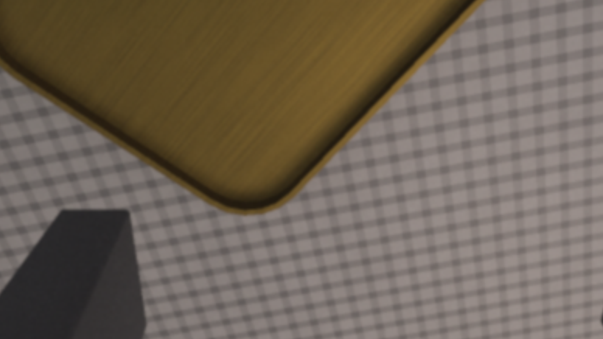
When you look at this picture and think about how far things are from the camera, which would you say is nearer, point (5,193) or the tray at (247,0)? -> The tray at (247,0) is nearer.
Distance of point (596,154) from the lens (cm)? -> Close to 40.3 cm.
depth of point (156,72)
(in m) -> Point (156,72) sits about 0.367 m away.
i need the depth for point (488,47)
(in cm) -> Estimated at 36.5 cm.
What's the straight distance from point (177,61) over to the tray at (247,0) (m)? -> Just about 0.054 m.
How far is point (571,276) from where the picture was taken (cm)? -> About 45.3 cm from the camera.
